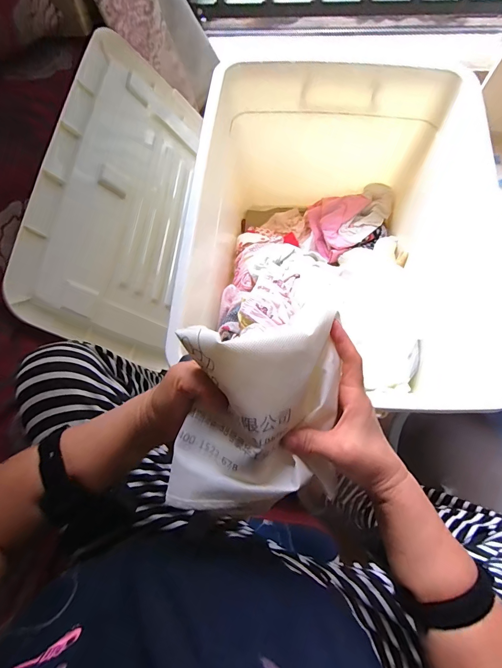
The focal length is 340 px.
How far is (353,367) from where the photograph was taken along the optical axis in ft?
1.037

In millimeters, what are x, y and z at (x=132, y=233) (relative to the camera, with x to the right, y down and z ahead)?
(-251, -214, 715)

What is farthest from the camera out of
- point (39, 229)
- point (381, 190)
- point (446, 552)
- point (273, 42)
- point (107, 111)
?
point (273, 42)

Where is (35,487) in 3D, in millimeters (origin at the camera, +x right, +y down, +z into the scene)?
(-191, 136, 298)

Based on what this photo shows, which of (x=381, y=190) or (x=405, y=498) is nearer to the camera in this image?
(x=405, y=498)

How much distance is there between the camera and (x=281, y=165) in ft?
2.931

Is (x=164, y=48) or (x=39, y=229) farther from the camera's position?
(x=164, y=48)

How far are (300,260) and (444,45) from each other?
3.006 ft

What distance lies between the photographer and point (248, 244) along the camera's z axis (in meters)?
0.854

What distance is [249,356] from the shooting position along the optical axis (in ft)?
0.831

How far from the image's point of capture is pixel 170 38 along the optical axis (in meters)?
0.817

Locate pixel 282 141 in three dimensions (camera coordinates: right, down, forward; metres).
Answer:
(0.076, -0.471, 0.823)

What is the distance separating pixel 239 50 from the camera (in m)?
1.100

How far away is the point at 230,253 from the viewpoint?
0.847 m

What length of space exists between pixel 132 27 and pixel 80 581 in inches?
40.00

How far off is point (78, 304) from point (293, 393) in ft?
1.650

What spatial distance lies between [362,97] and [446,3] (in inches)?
20.70

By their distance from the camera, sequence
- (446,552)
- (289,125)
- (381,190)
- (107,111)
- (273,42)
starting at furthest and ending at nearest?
(273,42)
(381,190)
(289,125)
(107,111)
(446,552)

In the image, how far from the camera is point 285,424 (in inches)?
11.11

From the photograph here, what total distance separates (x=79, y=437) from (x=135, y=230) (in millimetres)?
524

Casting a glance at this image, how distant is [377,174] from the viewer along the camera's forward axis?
887 millimetres

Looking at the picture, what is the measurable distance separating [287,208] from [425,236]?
0.392m

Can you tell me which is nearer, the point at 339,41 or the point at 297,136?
the point at 297,136
